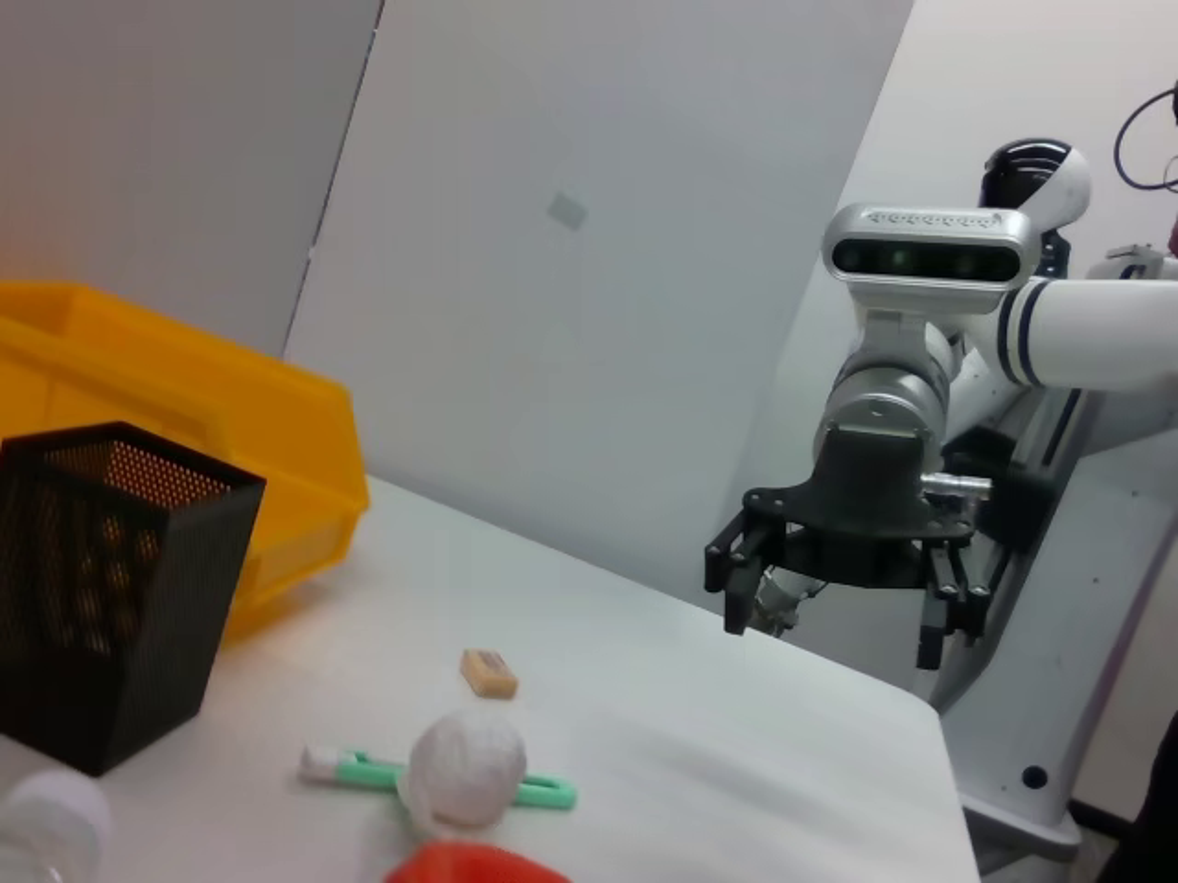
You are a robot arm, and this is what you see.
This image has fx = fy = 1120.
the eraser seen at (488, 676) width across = 1.2 inches
